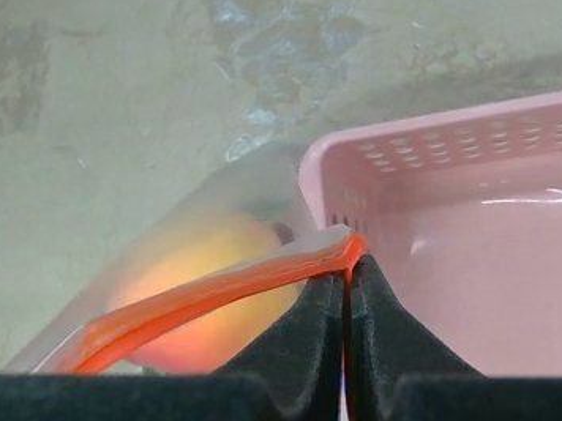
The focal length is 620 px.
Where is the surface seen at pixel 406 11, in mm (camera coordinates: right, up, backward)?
(73, 116, -355)

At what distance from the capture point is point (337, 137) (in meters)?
0.28

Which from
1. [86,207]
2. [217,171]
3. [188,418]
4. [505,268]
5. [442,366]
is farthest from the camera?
[86,207]

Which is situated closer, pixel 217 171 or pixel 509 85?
pixel 509 85

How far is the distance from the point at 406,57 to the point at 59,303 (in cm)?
27.0

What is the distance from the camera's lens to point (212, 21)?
0.40m

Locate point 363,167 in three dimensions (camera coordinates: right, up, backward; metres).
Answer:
(0.040, 0.021, -0.298)

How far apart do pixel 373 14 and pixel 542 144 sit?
0.430 ft

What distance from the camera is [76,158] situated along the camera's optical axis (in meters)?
0.43

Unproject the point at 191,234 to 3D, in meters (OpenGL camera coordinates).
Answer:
(-0.054, -0.014, -0.389)

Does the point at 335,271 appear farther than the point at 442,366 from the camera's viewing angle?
Yes

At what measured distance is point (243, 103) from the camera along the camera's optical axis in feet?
1.27

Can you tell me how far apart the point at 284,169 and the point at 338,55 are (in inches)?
2.95

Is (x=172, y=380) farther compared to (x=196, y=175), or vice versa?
(x=196, y=175)

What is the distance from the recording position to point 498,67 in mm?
332

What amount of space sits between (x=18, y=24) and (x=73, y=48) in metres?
0.05

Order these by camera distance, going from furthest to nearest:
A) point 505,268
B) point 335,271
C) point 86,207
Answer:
point 86,207, point 505,268, point 335,271

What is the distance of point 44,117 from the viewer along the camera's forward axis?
44.0cm

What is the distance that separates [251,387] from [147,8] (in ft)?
1.37

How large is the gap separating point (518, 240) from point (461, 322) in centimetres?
5.3

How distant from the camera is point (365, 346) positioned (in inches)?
3.59

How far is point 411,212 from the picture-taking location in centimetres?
33.8

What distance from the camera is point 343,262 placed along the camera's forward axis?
13.3 cm
